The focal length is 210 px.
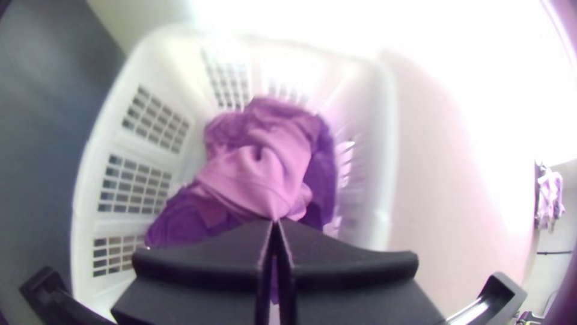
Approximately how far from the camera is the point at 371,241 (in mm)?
196

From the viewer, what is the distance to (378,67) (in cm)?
23.5

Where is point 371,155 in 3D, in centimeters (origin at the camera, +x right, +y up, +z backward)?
(11.7, 1.3, -22.9)

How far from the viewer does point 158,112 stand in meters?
0.335

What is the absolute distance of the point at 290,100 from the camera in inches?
14.49

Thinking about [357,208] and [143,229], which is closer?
[357,208]

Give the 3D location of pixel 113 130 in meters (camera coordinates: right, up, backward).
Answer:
(-0.247, 0.056, -0.246)

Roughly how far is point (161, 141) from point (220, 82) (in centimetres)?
16.3

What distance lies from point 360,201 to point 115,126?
0.365 m

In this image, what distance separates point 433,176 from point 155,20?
0.824m

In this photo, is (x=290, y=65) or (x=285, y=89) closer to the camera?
(x=290, y=65)

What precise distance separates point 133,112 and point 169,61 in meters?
0.114

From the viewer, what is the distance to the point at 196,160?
0.439 m

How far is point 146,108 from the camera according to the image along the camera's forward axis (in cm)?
30.5

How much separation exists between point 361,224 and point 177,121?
384 mm

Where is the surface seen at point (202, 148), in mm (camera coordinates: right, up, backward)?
(-160, 39, -443)

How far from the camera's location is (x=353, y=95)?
284 mm

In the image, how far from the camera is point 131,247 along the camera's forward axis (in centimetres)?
31.5

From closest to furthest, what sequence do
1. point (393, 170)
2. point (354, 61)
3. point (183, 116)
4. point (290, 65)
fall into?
1. point (393, 170)
2. point (354, 61)
3. point (290, 65)
4. point (183, 116)

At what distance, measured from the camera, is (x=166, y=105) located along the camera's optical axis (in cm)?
35.1

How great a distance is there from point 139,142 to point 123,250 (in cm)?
20.8

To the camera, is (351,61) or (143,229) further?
(143,229)

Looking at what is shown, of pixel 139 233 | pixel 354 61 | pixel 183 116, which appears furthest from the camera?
pixel 183 116
